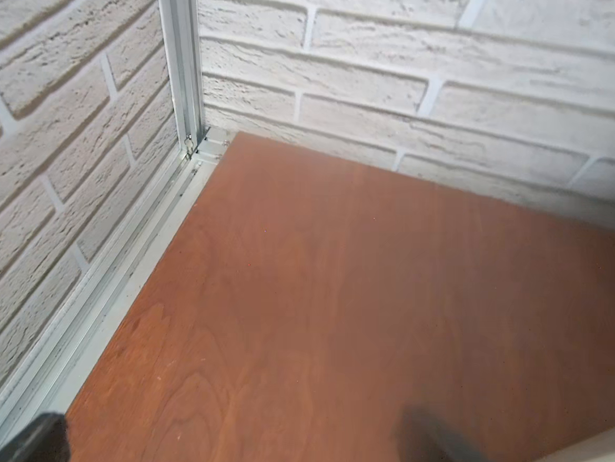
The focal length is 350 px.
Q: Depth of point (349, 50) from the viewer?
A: Approximately 40.2 cm.
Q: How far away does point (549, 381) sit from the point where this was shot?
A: Looks like 35.3 cm.
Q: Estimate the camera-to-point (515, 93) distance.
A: Somewhere near 40.5 cm.
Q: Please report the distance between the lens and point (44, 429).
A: Roughly 7.5 cm from the viewpoint.
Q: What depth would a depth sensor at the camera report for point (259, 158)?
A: Around 46.5 cm.
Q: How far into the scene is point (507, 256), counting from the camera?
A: Somewhere near 42.6 cm.
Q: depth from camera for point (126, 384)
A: Point (126, 384) sits about 28.5 cm away.
